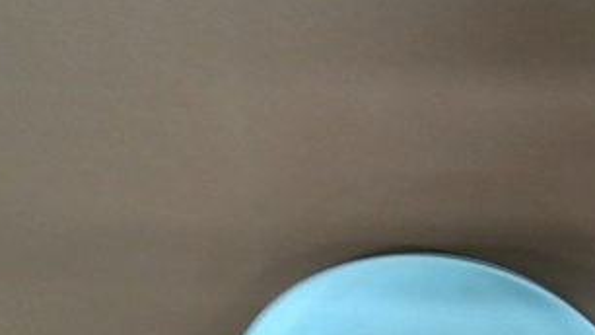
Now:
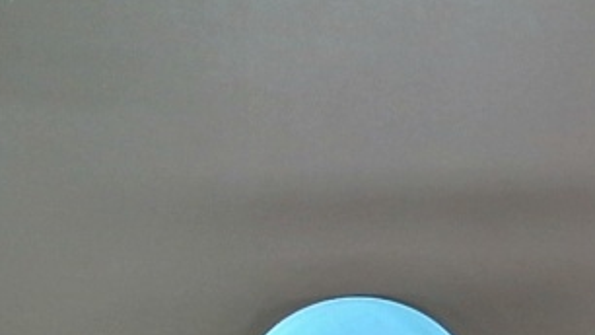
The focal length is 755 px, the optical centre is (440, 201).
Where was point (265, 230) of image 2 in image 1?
[266, 124]
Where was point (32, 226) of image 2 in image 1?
out of view
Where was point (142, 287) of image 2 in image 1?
[78, 213]
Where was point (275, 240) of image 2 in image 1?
[284, 142]
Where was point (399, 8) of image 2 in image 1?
out of view
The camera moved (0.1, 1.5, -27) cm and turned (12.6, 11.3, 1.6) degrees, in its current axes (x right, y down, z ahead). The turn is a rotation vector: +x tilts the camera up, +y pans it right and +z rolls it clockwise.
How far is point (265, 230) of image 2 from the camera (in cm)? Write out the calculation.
In image 1: (266, 124)
Lens distortion: small
With the camera's turn undone = (266, 124) rotated by (-12.6, -11.3, -1.6) degrees = (98, 299)
Parallax in x = 98 - 265 = -167 px
Pixels from centre = 98 - 440 = -342 px
Depth = (focal length × move right - pixels from centre × move ahead) / parallax = (755 × 0.1 - (-342) × (-27)) / (-167) = (75.5 - 9234) / (-167) = -9158.5 / (-167) = 54.8 cm
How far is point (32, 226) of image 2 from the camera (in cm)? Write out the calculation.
In image 1: out of view, so can't triangulate
Estimated depth ≈ 54.1 cm
